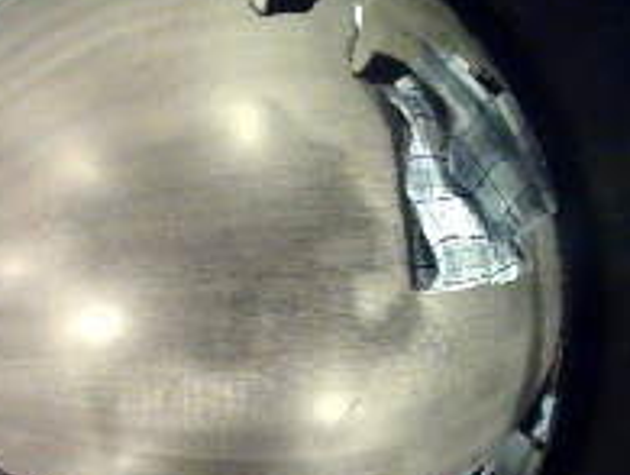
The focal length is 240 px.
From the camera, how far is the spot at (227, 240) (mm)? Digits only.
=> 164
From this vantage point, how far off is the spot at (117, 292) (mm)? Digits only.
=> 130
Please give distance of the spot at (227, 240) from the spot at (117, 292). Give it in mm. Digits only.
=> 90
